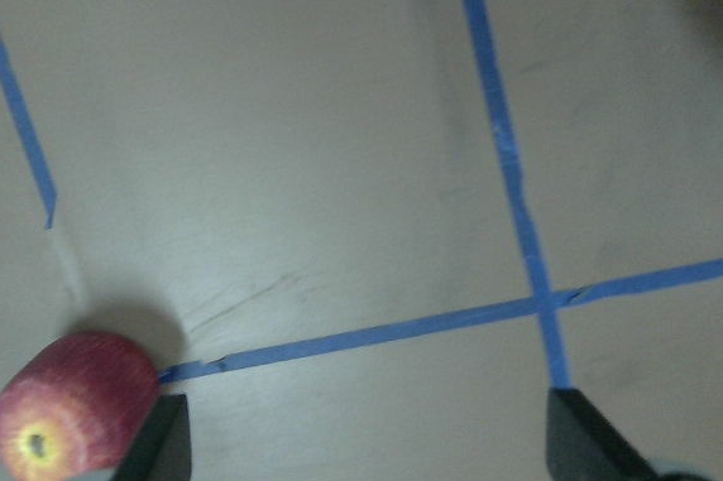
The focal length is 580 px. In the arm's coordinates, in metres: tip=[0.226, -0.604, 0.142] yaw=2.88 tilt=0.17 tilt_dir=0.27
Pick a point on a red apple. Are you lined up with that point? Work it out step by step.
Red apple: at (70, 414)
Going straight down, the gripper lands at: (385, 259)
Gap right in the picture ≈ -0.147 m
Gap up in the picture ≈ -0.065 m
Picture right, in the arm's axes = (cos(yaw), sin(yaw)) = (cos(2.88), sin(2.88)) = (-0.966, 0.259)
Picture up, in the arm's axes = (-sin(yaw), cos(yaw)) = (-0.259, -0.966)
Move = gap right × picture right + gap up × picture up = -0.147 × (-0.966, 0.259) + (-0.065) × (-0.259, -0.966) = (0.159, 0.025) m
Target = tip + move = (0.226, -0.604) + (0.159, 0.025) = (0.385, -0.579) m
Length of the move = √(0.159² + 0.025²) = 0.161 m
Lined up (within 0.02 m)? 0.161 ≥ 0.02, so no
